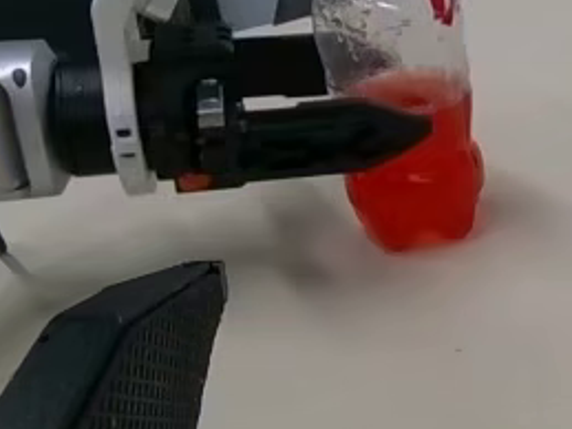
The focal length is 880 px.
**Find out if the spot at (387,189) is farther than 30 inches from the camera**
no

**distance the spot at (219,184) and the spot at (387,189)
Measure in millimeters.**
66 millimeters

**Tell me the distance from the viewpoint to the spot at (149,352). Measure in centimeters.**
8.2 centimeters

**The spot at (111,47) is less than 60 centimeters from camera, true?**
yes

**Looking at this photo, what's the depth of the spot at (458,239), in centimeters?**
36.6 centimeters

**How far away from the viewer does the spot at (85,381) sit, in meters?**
0.072 meters

